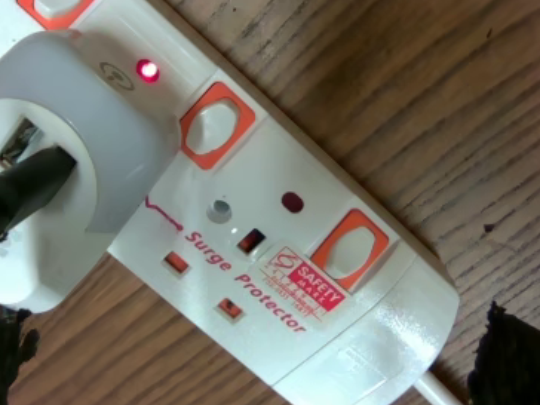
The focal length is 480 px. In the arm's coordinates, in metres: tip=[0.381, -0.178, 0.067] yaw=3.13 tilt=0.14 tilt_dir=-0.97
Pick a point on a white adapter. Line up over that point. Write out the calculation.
White adapter: pixel (68, 226)
Spot straight below the gripper: (264, 233)
Gap right in the picture: about -0.041 m
Gap up in the picture: about 0.016 m
Picture right, in the arm's axes = (cos(yaw), sin(yaw)) = (cos(3.13), sin(3.13)) = (-1.000, 0.012)
Picture up, in the arm's axes = (-sin(yaw), cos(yaw)) = (-0.012, -1.000)
Move = gap right * picture right + gap up * picture up = -0.041 * (-1.000, 0.012) + 0.016 * (-0.012, -1.000) = (0.041, -0.016) m
Target = tip + move = (0.381, -0.178) + (0.041, -0.016) = (0.422, -0.194) m
Distance to move = sqrt(0.041^2 + (-0.016)^2) = 0.044 m
Lined up already (within 0.02 m)? 0.044 >= 0.02, so no
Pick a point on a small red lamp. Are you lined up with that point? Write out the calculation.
Small red lamp: pixel (146, 73)
Spot straight below the gripper: (264, 233)
Gap right in the picture: about -0.033 m
Gap up in the picture: about 0.045 m
Picture right, in the arm's axes = (cos(yaw), sin(yaw)) = (cos(3.13), sin(3.13)) = (-1.000, 0.012)
Picture up, in the arm's axes = (-sin(yaw), cos(yaw)) = (-0.012, -1.000)
Move = gap right * picture right + gap up * picture up = -0.033 * (-1.000, 0.012) + 0.045 * (-0.012, -1.000) = (0.032, -0.045) m
Target = tip + move = (0.381, -0.178) + (0.032, -0.045) = (0.413, -0.223) m
Distance to move = sqrt(0.032^2 + (-0.045)^2) = 0.055 m
Lined up (within 0.02 m)? 0.055 >= 0.02, so no
